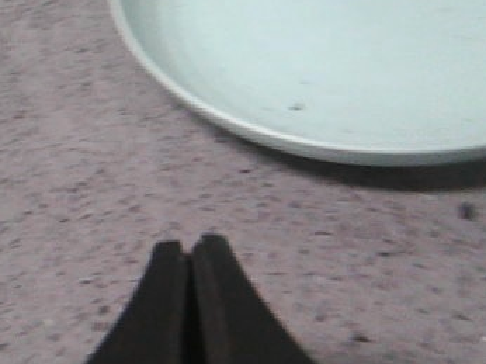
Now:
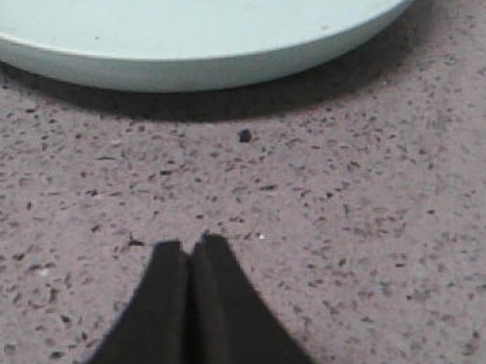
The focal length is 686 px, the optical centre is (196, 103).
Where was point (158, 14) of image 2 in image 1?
[363, 49]
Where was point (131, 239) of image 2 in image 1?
[356, 334]
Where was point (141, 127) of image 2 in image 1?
[355, 195]
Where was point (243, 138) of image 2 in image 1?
[464, 214]
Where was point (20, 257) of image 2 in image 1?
hidden
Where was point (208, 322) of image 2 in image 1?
on the gripper
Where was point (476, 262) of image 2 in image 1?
out of view
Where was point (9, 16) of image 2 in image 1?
[215, 53]
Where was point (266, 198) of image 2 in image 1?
out of view
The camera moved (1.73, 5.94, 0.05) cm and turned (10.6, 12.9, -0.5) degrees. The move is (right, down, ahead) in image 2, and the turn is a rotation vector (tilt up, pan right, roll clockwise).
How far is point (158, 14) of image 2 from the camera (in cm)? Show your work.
Same point in image 1: (363, 49)
Lens distortion: small
With the camera's turn undone = (363, 49) rotated by (-10.6, -12.9, 0.5) degrees = (205, 177)
Parallax in y = 177 - 14 = 163 px
Pixels from centre = 177 - 103 = 74 px
Depth = (focal length * move down - pixels from centre * move ahead) / parallax = (686 * 5.94 - 74 * 0.05) / 163 = (4074.84 - 3.7) / 163 = 4071.14 / 163 = 25.0 cm
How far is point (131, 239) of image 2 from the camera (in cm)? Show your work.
Same point in image 1: (356, 334)
Lens distortion: small
With the camera's turn undone = (356, 334) rotated by (-10.6, -12.9, 0.5) degrees = (202, 479)
Parallax in y = 479 - 239 = 240 px
Pixels from centre = 479 - 103 = 376 px
Depth = (focal length * move down - pixels from centre * move ahead) / parallax = (686 * 5.94 - 376 * 0.05) / 240 = (4074.84 - 18.8) / 240 = 4056.04 / 240 = 16.9 cm
